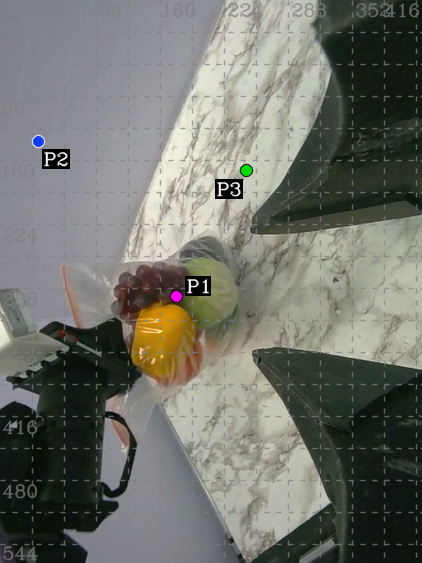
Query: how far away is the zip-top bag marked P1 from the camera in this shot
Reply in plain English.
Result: I'd say 0.449 metres.
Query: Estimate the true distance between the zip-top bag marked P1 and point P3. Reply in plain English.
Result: Roughly 0.295 metres in a straight line.
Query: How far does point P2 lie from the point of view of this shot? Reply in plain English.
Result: Somewhere near 0.652 metres.
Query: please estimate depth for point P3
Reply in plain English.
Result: That's 0.623 metres.
